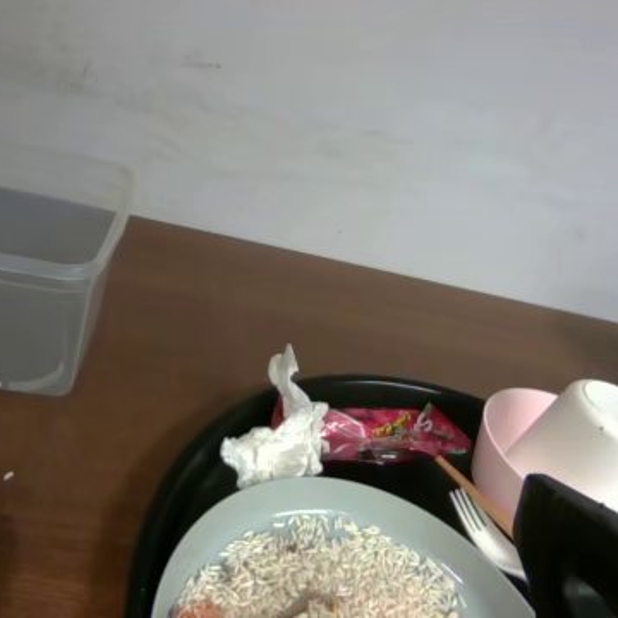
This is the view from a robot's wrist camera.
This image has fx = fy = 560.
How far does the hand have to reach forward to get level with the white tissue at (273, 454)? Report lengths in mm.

186 mm

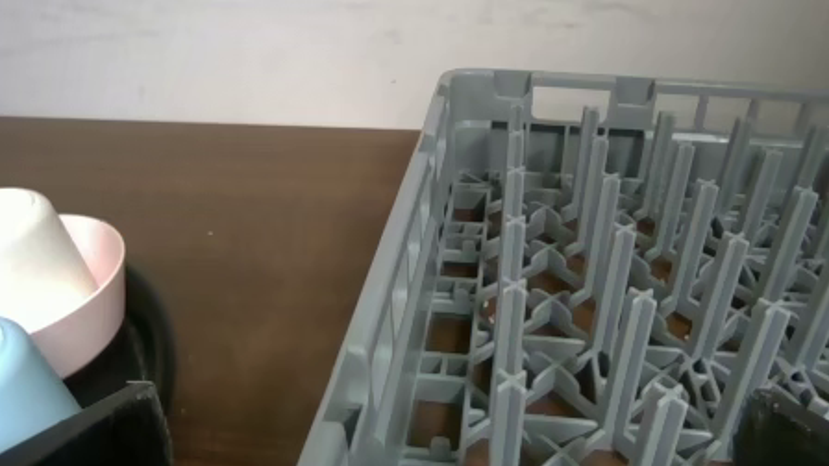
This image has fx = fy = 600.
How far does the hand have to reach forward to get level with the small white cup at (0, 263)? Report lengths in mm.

174 mm

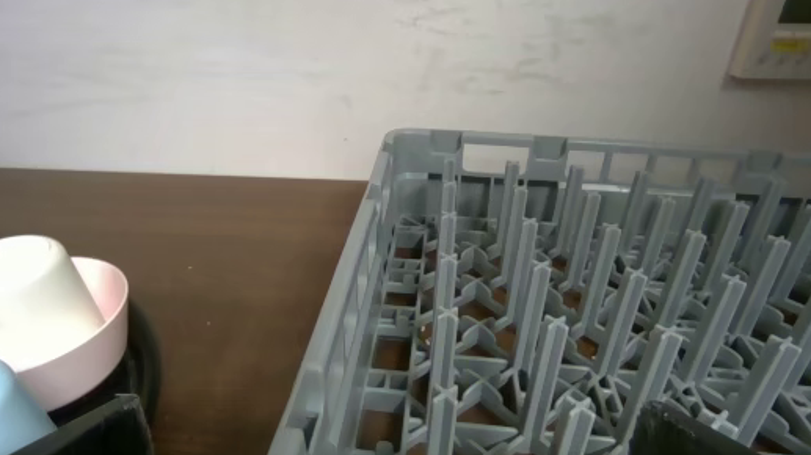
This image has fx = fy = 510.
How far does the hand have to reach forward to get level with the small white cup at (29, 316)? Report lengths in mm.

177 mm

